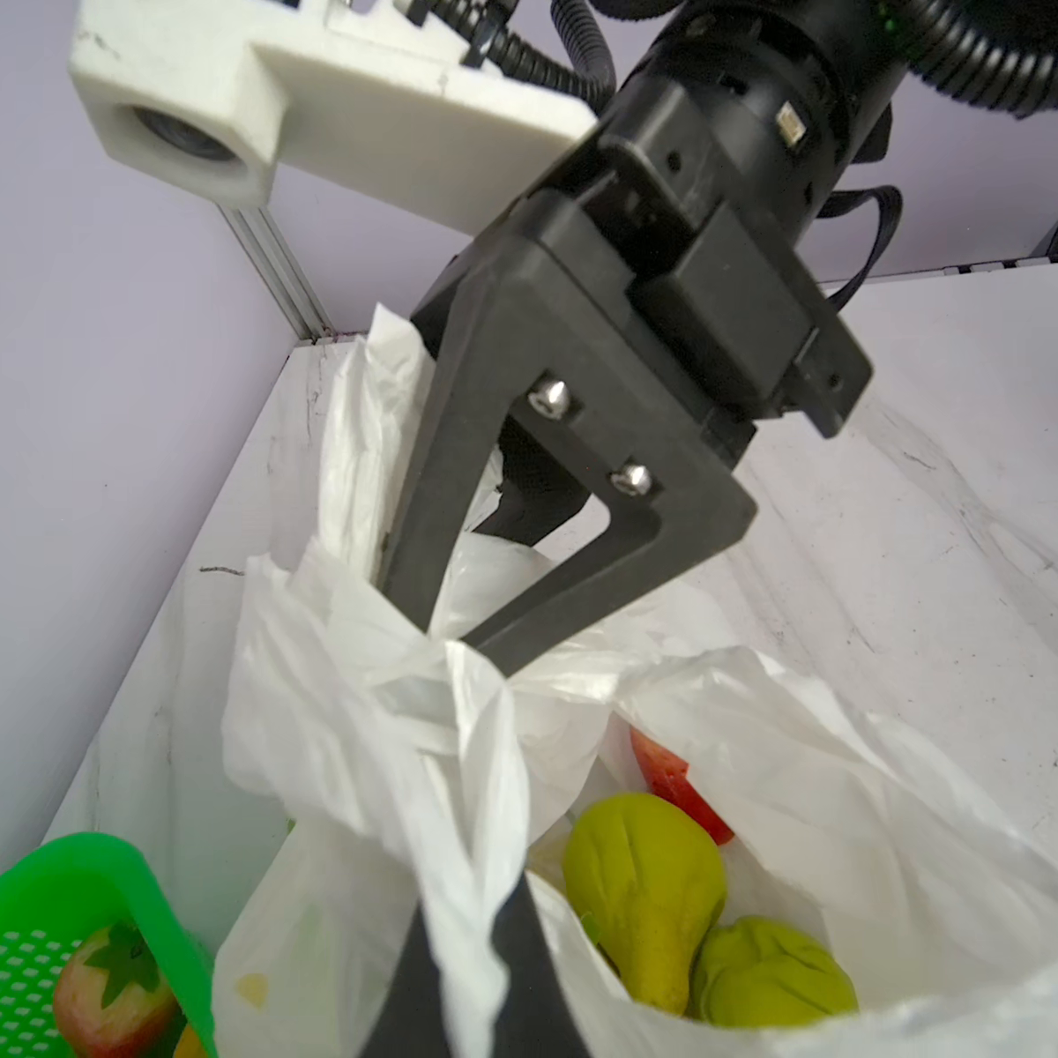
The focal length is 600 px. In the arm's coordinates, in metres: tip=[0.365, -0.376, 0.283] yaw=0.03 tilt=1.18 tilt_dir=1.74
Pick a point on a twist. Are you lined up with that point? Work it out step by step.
Twist: pixel (445, 706)
Going straight down, the gripper lands at: (475, 865)
Offset right in the picture ≈ 0.000 m
Offset up in the picture ≈ 0.019 m
Picture right, in the arm's axes = (cos(yaw), sin(yaw)) = (cos(0.03), sin(0.03)) = (1.000, 0.030)
Picture up, in the arm's axes = (-sin(yaw), cos(yaw)) = (-0.030, 1.000)
Move = offset right · picture right + offset up · picture up = 0.000 · (1.000, 0.030) + 0.019 · (-0.030, 1.000) = (-0.001, 0.019) m
Target = tip + move = (0.365, -0.376) + (-0.001, 0.019) = (0.364, -0.357) m
Distance to move = √((-0.001)² + 0.019²) = 0.019 m
Lined up (within 0.02 m)? 0.019 < 0.02, so yes
